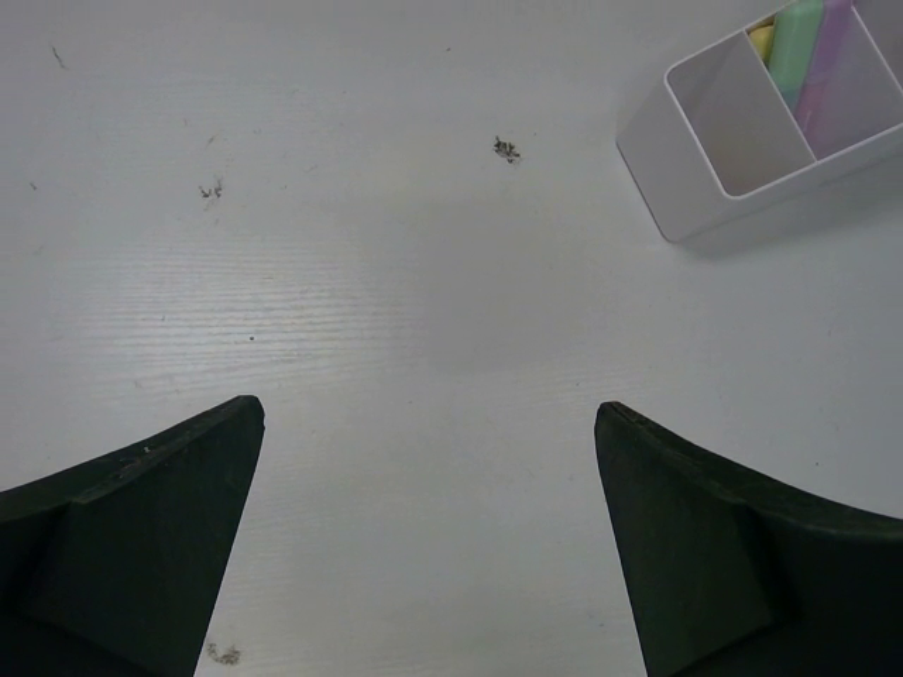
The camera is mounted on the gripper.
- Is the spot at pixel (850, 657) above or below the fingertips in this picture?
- In the picture, the spot at pixel (850, 657) is below the fingertips.
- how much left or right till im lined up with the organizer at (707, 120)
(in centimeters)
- Should be 18.2 cm right.
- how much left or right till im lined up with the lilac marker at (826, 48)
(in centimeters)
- Should be 22.6 cm right.
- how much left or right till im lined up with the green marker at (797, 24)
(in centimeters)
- Should be 19.8 cm right.
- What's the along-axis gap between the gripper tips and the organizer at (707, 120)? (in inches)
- The organizer at (707, 120) is 10.8 in ahead.
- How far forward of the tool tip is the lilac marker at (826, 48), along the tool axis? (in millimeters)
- The lilac marker at (826, 48) is 257 mm ahead.
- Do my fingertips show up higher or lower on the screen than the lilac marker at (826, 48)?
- In the photo, the fingertips appear lower than the lilac marker at (826, 48).
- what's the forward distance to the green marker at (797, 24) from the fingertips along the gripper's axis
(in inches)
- About 9.8 in along the axis.
